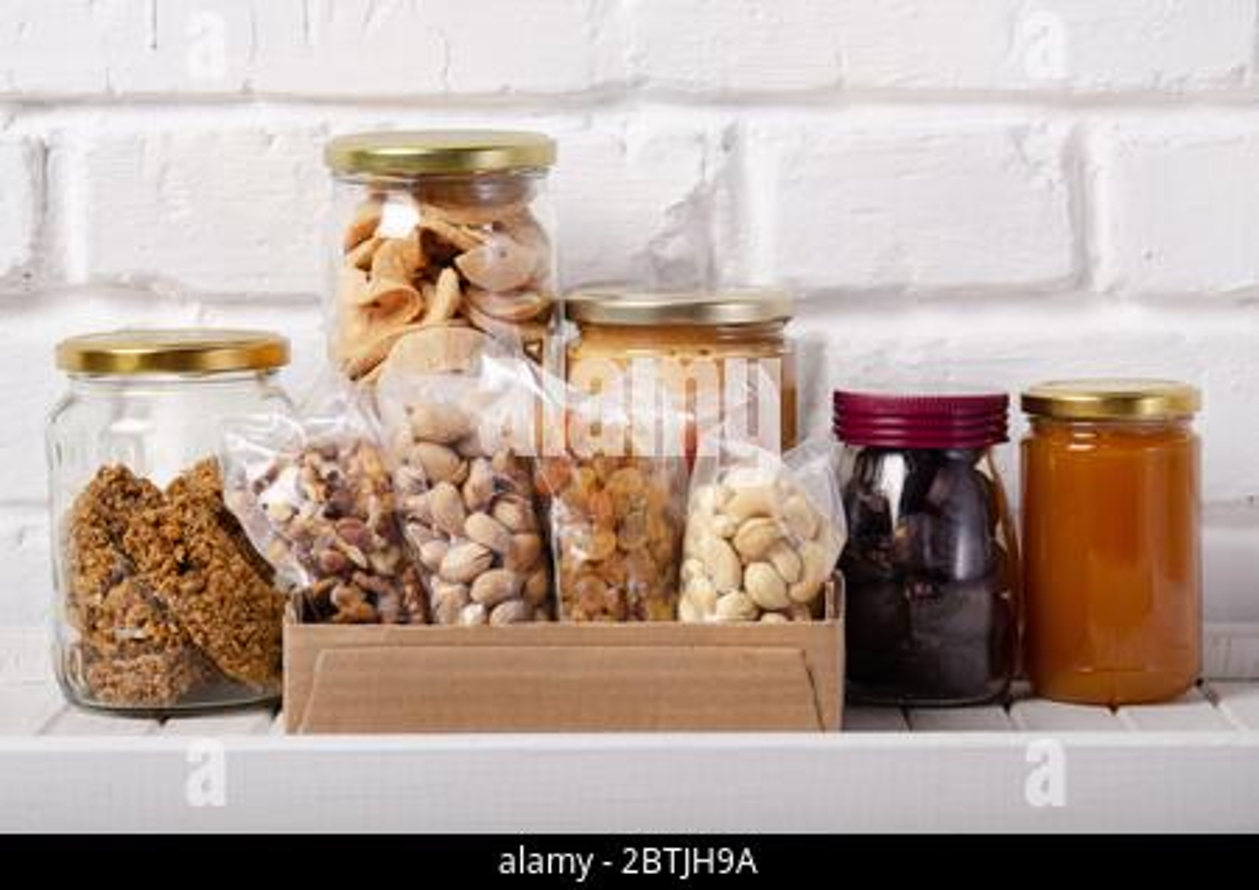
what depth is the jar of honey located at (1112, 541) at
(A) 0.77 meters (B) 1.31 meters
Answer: B
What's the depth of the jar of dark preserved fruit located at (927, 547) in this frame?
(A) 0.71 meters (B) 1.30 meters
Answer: B
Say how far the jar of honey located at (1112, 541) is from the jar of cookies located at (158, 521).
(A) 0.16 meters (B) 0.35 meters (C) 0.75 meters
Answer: B
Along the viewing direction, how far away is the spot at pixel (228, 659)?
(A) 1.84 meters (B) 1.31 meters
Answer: B
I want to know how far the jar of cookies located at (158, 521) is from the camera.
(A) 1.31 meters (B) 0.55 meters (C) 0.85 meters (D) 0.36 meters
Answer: A
